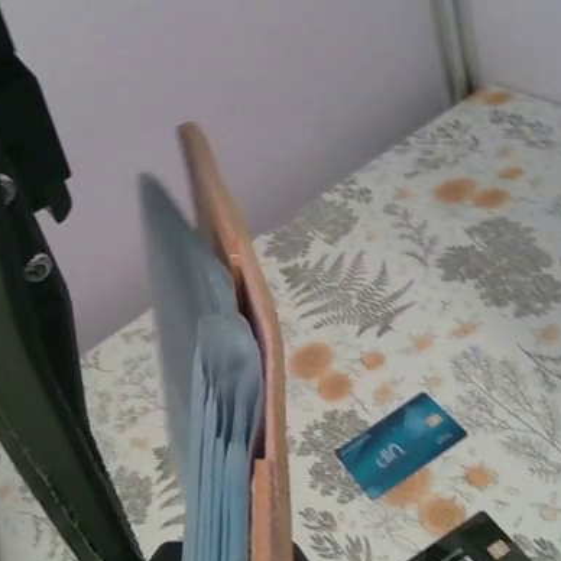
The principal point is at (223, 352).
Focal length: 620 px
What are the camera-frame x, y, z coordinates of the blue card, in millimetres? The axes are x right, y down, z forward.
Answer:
(133, 69, 464)
